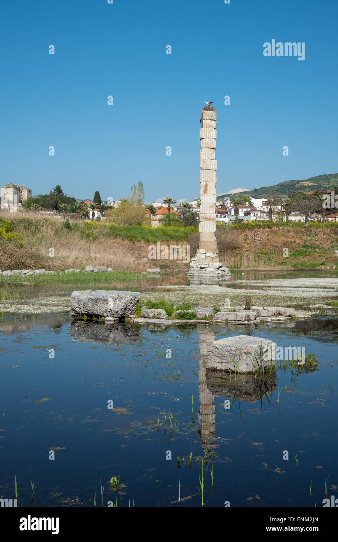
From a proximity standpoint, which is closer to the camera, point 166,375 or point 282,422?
point 282,422

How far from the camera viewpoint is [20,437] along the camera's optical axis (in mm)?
4520

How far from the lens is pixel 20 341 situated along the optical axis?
8.93 meters

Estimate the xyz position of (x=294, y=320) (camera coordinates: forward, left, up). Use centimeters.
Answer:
(1135, -301, -118)

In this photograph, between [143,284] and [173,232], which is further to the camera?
[173,232]

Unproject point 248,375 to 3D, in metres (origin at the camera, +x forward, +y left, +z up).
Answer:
(6.58, -1.10, -1.45)

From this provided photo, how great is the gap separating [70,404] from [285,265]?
34511mm

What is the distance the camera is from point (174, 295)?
16.7 metres

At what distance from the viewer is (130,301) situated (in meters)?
11.5

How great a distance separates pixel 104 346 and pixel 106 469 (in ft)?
15.2

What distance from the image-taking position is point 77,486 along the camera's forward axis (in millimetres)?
3666

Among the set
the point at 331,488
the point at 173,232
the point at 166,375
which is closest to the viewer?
the point at 331,488

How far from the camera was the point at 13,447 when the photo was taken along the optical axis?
431 cm

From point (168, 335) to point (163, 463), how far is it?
5434 mm

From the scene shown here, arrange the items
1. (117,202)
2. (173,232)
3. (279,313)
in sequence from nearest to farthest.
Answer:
(279,313) → (173,232) → (117,202)

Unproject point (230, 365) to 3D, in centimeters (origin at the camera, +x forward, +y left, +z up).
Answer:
(668, -86, -133)

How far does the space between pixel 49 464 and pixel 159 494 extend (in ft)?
3.45

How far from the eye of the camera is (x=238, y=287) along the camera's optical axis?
20875 millimetres

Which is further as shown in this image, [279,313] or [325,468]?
[279,313]

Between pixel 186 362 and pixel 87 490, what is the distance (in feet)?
12.7

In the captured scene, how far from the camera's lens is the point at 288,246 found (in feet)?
154

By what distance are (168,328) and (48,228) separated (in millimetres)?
22300

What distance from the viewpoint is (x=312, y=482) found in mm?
3701
